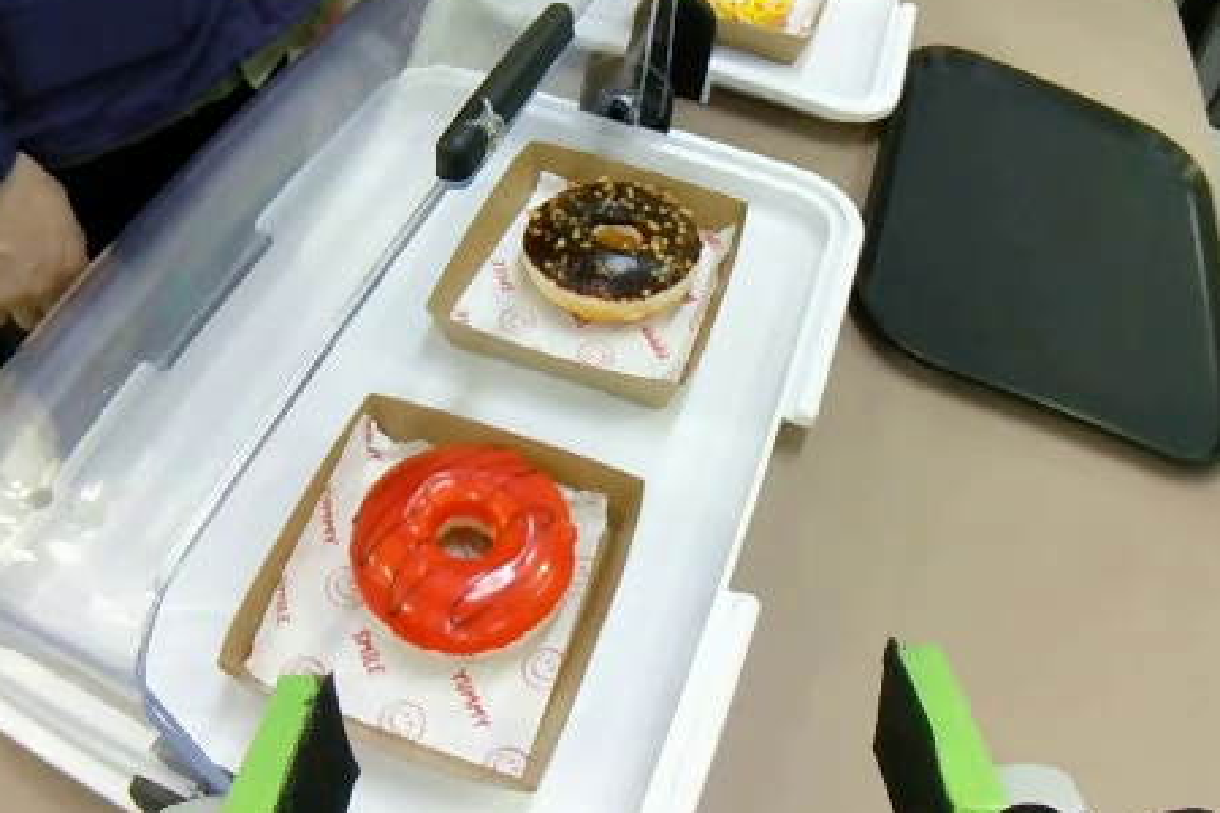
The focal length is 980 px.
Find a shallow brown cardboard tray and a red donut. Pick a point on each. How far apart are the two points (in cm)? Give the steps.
Shallow brown cardboard tray: pixel (402, 418), depth ≈ 43.2 cm
Red donut: pixel (456, 602), depth ≈ 36.7 cm
Difference across the image ≈ 7.4 cm
Depth difference = 43.2 − 36.7 = 6.5 cm
Total distance = √(difference across the image² + depth difference²) = √(7.4² + 6.5²) = 9.8 cm
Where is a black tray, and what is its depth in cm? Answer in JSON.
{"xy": [1039, 261], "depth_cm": 56.4}
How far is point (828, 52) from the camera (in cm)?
67.9
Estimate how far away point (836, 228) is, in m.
0.538
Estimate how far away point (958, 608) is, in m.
0.419
